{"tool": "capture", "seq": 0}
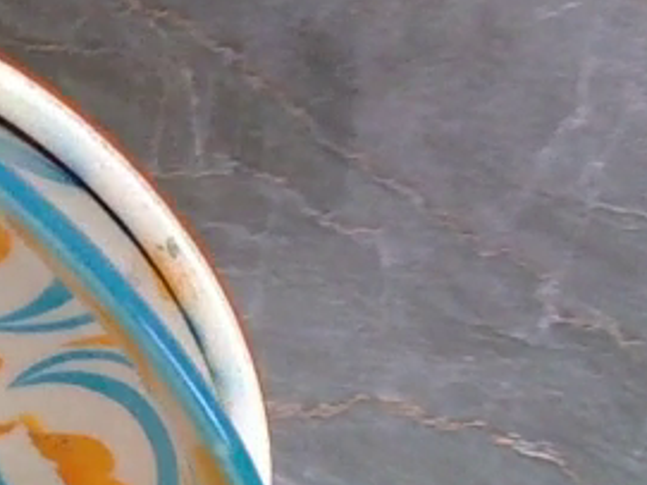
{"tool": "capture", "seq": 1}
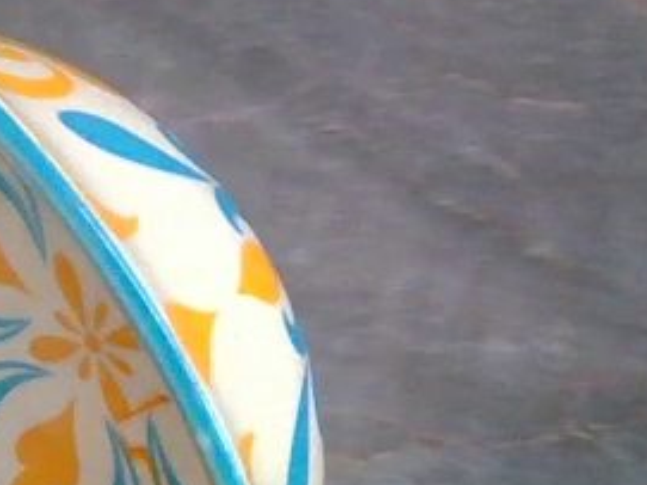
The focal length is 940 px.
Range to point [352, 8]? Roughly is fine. Somewhere near 31 cm.
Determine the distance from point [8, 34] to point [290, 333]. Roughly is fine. Close to 20 cm.
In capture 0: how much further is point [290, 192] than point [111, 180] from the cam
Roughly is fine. Roughly 7 cm farther from the camera.
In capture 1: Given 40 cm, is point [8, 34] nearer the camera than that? yes
